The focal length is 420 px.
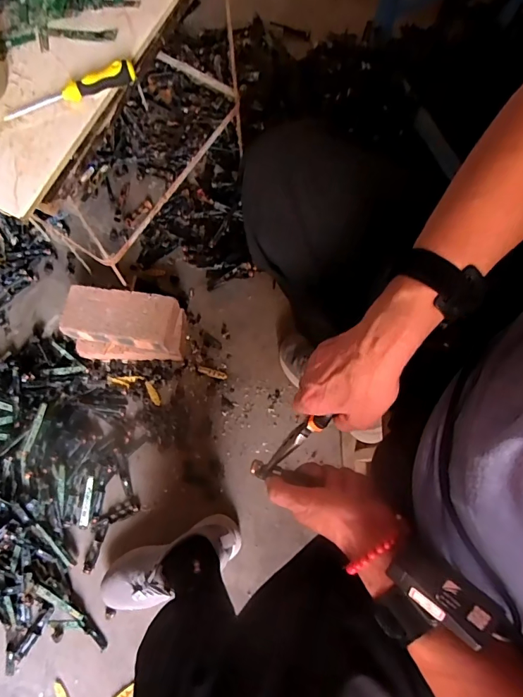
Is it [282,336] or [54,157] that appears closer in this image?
[54,157]

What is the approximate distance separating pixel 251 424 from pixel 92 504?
0.34 meters

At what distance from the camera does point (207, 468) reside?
2.543 feet

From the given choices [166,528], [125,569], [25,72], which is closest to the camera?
[25,72]

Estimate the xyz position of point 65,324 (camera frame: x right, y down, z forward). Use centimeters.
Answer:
(-37.9, -3.9, 78.5)

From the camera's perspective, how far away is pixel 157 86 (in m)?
1.02

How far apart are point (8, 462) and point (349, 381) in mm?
677

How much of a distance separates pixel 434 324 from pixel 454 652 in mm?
232

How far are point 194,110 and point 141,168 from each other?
6.57 inches

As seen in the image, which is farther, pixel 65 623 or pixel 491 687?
pixel 65 623

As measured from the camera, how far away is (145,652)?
478 millimetres

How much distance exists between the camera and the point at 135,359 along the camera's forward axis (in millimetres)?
845

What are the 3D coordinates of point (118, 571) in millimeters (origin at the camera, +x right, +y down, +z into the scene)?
(-248, 388, 658)

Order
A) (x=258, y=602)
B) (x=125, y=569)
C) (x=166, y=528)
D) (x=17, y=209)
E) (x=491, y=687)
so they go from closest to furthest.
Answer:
(x=491, y=687) < (x=258, y=602) < (x=17, y=209) < (x=125, y=569) < (x=166, y=528)

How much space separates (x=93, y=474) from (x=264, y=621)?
0.54 m

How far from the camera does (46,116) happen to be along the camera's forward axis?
0.50 metres

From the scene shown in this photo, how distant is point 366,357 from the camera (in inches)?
13.71

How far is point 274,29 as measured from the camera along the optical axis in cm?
105.7

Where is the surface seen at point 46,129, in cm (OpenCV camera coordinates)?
(-25.1, -24.6, 49.8)

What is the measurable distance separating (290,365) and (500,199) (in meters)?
0.54

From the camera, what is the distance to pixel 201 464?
30.55 inches

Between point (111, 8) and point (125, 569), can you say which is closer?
point (111, 8)

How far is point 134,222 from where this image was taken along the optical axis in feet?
3.13
